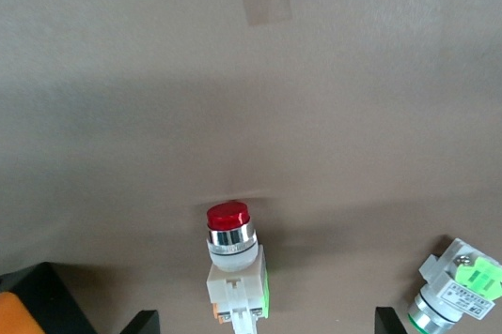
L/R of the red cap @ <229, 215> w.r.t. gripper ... Left
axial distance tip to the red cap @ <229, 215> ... 0.037 metres
